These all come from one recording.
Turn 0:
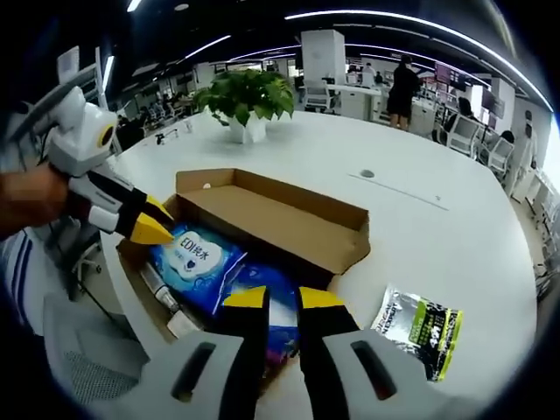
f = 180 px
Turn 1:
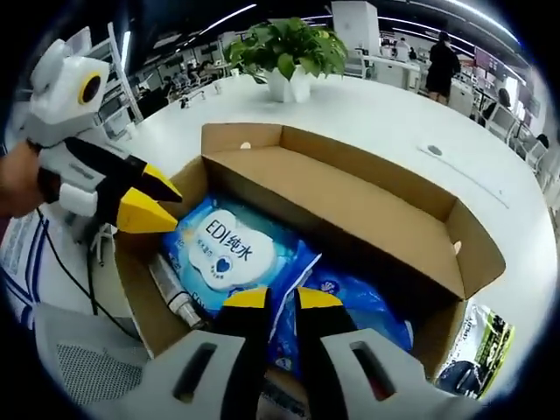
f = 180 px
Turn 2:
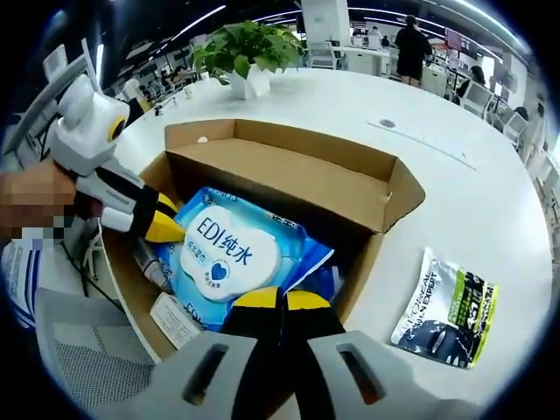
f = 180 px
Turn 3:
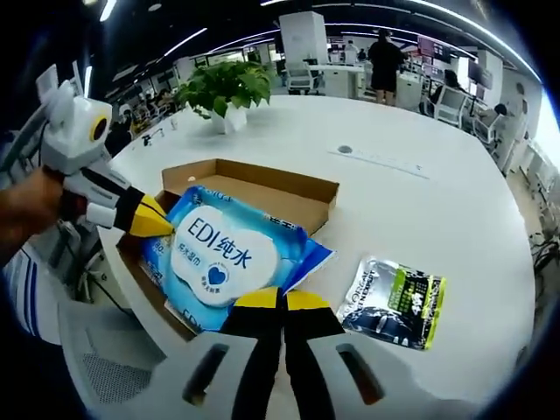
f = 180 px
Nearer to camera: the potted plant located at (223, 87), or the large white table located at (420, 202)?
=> large white table
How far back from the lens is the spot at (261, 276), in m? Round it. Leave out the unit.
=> 0.12
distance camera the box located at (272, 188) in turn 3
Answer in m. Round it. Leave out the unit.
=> 0.37
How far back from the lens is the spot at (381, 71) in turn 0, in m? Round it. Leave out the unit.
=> 4.02
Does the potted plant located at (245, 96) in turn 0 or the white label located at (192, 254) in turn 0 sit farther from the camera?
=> potted plant
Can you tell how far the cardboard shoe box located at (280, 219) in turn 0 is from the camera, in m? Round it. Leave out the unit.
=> 0.28
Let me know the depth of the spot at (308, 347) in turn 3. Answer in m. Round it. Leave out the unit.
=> 0.05
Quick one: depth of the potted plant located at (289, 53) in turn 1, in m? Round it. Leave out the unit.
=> 0.37
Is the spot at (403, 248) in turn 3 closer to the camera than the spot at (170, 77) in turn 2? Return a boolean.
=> True
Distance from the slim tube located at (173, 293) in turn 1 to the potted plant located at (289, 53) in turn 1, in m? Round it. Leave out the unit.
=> 0.56
